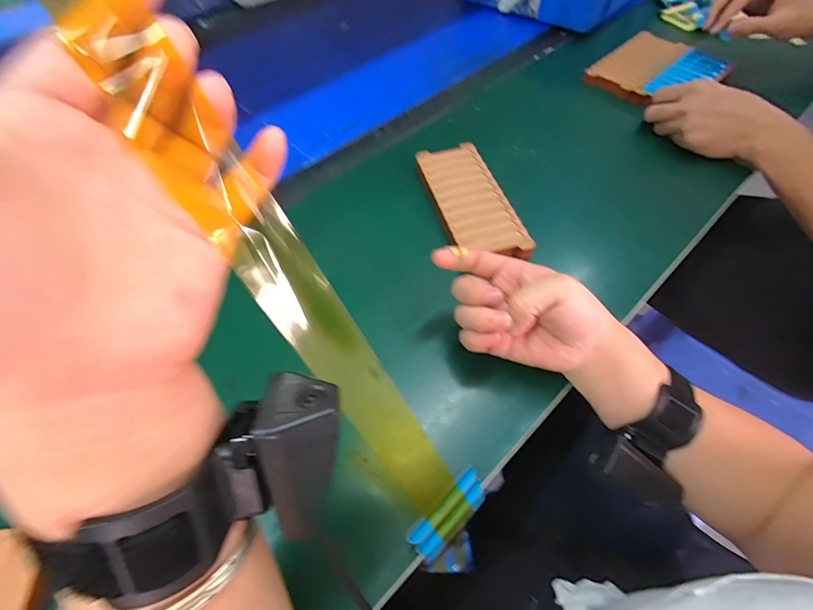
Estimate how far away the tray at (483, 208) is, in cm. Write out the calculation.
Edge pixels: (455, 147), (525, 259)
Real span ~ 14.7 cm
Span in pixels = sqrt((525 - 455)**2 + (259 - 147)**2) = 132 px
Focal length ~ 390 px
Depth = focal length * real span / span in pixels = 390 * 14.7 / 132 = 43.4 cm
